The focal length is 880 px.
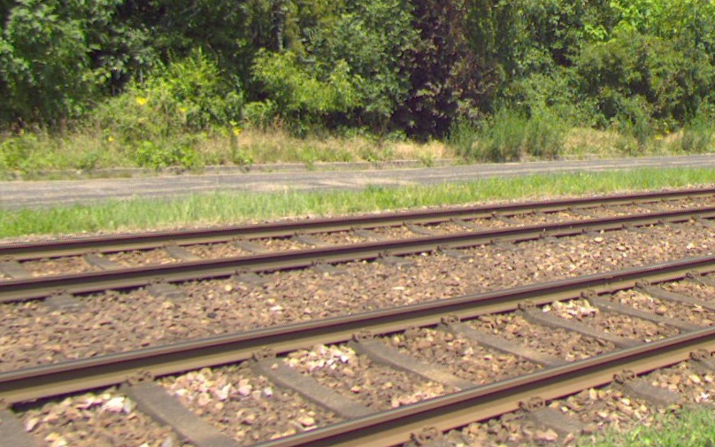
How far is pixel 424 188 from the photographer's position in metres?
12.7

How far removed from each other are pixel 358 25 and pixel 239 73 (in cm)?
286

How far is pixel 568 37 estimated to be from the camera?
1199 inches

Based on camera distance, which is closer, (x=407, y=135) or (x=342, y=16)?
(x=342, y=16)

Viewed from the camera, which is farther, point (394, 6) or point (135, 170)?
point (394, 6)

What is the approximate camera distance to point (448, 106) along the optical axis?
2128 cm

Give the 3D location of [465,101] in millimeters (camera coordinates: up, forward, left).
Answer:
(2849, 21061, -2621)

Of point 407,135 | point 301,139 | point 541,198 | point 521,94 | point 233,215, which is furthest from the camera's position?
point 521,94

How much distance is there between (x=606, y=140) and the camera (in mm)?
24300

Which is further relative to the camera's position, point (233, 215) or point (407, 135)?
point (407, 135)

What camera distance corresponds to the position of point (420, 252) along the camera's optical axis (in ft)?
27.8

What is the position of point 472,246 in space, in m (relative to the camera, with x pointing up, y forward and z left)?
(-0.22, 8.92, -1.18)

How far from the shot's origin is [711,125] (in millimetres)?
28507

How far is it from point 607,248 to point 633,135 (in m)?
16.7

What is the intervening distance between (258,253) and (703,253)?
173 inches

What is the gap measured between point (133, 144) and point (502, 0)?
9199mm

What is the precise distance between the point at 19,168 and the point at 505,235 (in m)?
9.34

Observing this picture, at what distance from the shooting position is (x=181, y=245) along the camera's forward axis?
339 inches

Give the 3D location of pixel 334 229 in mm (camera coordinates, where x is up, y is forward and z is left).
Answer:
(-60, 9831, 244)

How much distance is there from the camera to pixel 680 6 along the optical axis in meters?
28.1

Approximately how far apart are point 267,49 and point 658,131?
12613 millimetres

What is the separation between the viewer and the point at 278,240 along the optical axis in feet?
30.0

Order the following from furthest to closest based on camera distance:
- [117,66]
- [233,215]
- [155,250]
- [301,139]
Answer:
[301,139], [117,66], [233,215], [155,250]
